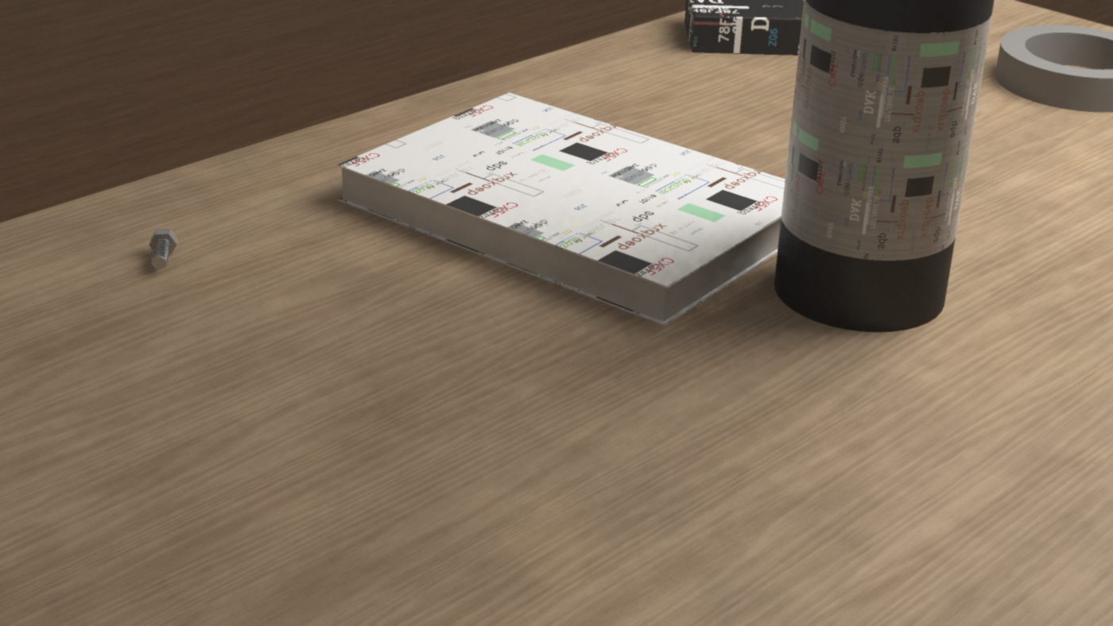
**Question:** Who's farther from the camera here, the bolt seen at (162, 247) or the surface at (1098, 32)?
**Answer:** The surface at (1098, 32) is the more distant one.

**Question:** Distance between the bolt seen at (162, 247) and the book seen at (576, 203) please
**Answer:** That's roughly 8.6 in.

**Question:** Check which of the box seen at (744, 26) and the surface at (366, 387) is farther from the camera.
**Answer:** The box seen at (744, 26), it's more distant.

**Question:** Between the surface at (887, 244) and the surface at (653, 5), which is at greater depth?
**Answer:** Probably the surface at (653, 5).

